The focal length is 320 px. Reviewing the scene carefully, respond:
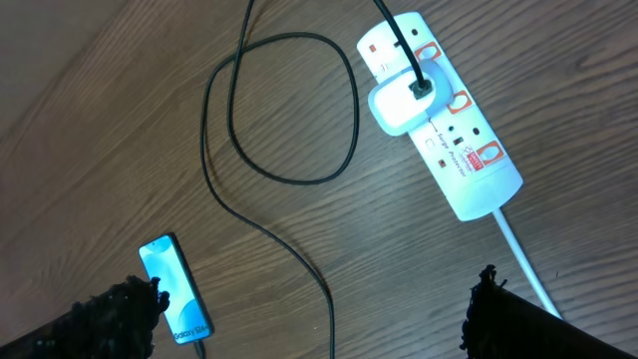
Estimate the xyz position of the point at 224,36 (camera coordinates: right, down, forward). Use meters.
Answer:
(-0.115, -0.178, 0.404)

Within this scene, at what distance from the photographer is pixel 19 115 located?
567 mm

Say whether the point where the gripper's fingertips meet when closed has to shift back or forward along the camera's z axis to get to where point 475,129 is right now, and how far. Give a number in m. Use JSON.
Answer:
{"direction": "forward", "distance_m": 0.197}

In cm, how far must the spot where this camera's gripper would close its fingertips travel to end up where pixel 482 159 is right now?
25.3

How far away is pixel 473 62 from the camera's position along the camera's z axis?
30.8cm

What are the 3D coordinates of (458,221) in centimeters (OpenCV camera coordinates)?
(14.4, 4.5, 32.8)

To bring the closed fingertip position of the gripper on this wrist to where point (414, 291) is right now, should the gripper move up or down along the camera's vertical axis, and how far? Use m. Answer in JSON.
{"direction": "down", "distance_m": 0.089}

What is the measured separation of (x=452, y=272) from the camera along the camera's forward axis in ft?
1.099

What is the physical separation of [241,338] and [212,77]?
1.159 feet

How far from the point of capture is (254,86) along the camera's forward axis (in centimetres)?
39.6

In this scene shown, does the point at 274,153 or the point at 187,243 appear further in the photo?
the point at 187,243

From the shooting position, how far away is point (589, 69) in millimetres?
276

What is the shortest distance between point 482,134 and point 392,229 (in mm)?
133

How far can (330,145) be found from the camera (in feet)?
1.209

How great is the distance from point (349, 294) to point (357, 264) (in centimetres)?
3.9

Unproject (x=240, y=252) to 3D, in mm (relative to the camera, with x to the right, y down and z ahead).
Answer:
(-100, 99, 429)

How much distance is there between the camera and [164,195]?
46.8cm

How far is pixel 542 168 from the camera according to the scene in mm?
296

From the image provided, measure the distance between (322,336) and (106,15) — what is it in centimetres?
53.7

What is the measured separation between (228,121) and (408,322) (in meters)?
0.319

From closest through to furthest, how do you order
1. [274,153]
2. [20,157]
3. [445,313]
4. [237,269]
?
[445,313] → [274,153] → [237,269] → [20,157]

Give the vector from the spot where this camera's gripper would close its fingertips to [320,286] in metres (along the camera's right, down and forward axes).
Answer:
(0.005, 0.096, 0.294)

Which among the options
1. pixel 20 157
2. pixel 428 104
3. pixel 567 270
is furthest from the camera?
pixel 20 157

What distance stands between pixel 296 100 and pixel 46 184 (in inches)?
19.77

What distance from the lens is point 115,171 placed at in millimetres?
499

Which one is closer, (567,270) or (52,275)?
(567,270)

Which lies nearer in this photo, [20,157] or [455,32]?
[455,32]
